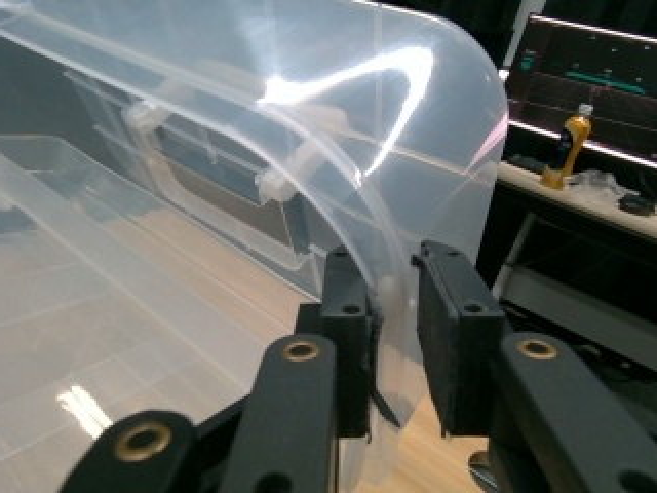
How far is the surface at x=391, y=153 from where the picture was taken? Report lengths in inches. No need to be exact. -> 5in or so.
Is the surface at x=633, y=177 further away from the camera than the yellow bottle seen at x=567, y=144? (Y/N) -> Y
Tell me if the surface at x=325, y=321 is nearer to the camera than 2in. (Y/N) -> N
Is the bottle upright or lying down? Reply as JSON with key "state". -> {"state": "upright"}
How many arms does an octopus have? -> An octopus has eight arms.
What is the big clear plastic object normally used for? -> Storing things
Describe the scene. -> A black two-fingered gripper is positioned around the edge of a clear plastic container part on a light wood-look surface. In the background, a bottle with yellow-orange contents stands on a desk in front of a dark screen, next to some crumpled clear plastic.
